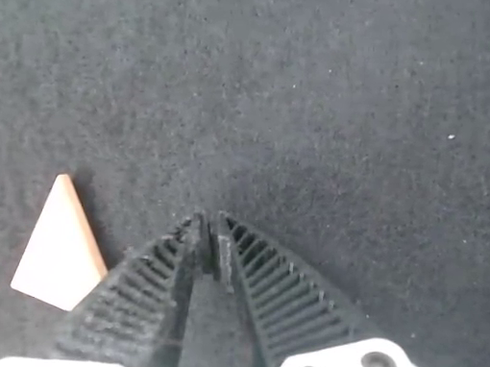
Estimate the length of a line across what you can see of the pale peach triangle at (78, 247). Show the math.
Real size ≈ 2.2 cm
Opposite edges: (33, 228), (103, 258)
Size in pixels = √((103 - 33)² + (258 - 228)²) = 76 px
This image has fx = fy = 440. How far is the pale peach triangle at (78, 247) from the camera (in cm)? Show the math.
Depth = focal length × real size / size in pixels = 440 × 2.2 / 76 = 12.7 cm
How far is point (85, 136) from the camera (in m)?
0.13
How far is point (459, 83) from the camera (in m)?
0.13
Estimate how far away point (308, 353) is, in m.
0.08
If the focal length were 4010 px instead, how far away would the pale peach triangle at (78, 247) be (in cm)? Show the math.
Depth = focal length × real size / size in pixels = 4010 × 2.2 / 76 = 116.1 cm
